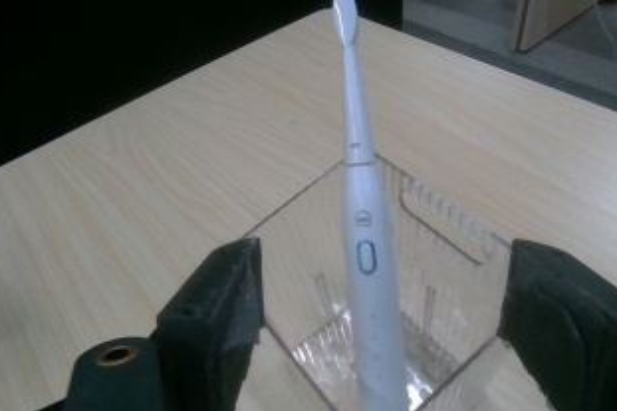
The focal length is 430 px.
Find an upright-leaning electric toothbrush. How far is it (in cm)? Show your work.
Position in the image: (368, 227)
Edges: (342, 220), (388, 215)
Size in the image = sqrt((388 - 342)**2 + (220 - 215)**2) = 46 px
Real size ~ 2.1 cm
Distance = focal length * real size / size in the image = 430 * 2.1 / 46 = 19.6 cm
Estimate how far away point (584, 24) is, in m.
1.665
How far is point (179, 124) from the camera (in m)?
0.459
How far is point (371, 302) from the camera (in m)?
0.204
